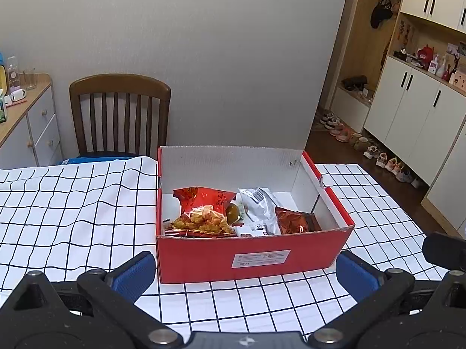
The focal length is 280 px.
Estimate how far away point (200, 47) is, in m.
1.055
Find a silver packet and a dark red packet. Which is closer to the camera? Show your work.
Silver packet: at (259, 204), depth ≈ 50.8 cm
Dark red packet: at (294, 223), depth ≈ 44.5 cm
Compare the depths: 44.5 < 50.8
Closer: dark red packet
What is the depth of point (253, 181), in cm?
56.2
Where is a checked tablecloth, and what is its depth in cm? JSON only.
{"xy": [61, 221], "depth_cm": 42.1}
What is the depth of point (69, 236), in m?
0.398
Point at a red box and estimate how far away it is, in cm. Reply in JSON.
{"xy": [249, 259], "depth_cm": 37.4}
